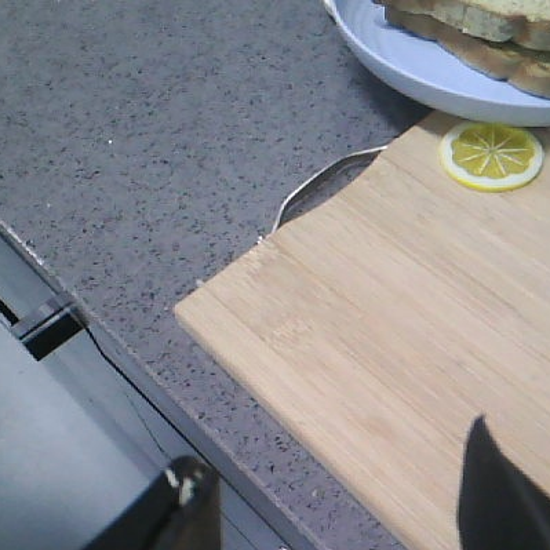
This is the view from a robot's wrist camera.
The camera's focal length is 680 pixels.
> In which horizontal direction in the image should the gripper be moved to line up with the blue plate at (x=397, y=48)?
right
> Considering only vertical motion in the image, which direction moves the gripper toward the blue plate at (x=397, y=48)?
up
